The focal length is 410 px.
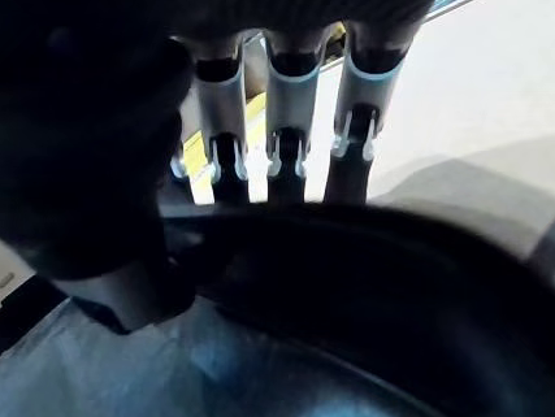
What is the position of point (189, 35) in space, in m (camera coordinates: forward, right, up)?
(0.079, -0.017, 0.033)

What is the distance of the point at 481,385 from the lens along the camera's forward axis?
0.102 meters

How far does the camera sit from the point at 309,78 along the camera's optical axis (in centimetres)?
13.0

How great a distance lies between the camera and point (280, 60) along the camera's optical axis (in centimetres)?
12.9

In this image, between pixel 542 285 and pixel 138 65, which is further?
pixel 542 285

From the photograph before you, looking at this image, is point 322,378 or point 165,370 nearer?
point 322,378

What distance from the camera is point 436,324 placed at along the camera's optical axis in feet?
0.376

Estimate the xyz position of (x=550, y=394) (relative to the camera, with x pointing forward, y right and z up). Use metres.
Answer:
(0.093, 0.057, -0.039)

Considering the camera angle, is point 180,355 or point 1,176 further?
point 180,355

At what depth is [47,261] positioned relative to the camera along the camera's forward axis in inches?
3.18

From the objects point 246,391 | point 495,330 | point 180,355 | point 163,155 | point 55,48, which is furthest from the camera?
point 180,355

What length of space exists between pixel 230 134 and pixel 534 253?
9.7cm

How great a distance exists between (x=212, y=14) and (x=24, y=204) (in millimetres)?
51

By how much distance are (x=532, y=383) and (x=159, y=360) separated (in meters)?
0.119

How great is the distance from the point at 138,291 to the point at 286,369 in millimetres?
56

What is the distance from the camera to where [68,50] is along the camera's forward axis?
6.2 centimetres

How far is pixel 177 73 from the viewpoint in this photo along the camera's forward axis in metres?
0.077

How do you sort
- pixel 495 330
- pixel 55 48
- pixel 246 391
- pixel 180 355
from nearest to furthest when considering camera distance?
pixel 55 48
pixel 495 330
pixel 246 391
pixel 180 355

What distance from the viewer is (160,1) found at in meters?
0.068

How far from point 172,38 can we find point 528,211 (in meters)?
0.118

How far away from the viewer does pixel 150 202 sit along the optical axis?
89 millimetres

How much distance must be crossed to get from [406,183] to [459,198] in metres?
0.026

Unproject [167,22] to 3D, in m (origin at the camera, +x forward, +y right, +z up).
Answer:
(0.072, -0.019, 0.032)
